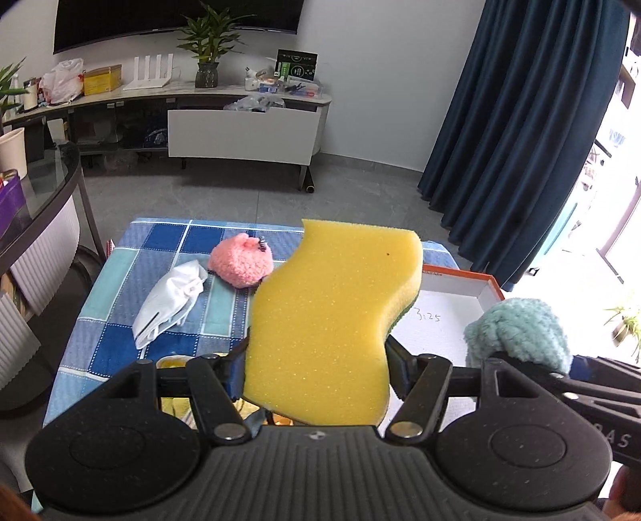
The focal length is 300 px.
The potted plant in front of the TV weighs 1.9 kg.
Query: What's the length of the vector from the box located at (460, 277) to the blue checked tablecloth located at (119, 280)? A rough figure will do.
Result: around 48 cm
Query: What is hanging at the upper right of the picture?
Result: A dark blue curtain
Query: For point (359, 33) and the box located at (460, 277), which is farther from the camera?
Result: point (359, 33)
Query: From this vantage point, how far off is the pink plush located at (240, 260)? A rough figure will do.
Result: around 32 cm
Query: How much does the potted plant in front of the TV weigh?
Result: The potted plant in front of the TV weighs 1.9 kg.
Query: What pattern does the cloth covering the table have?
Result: Blue and white checks
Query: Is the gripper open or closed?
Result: The gripper is closed around a yellow sponge.
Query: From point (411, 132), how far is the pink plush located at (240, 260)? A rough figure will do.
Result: around 158 cm
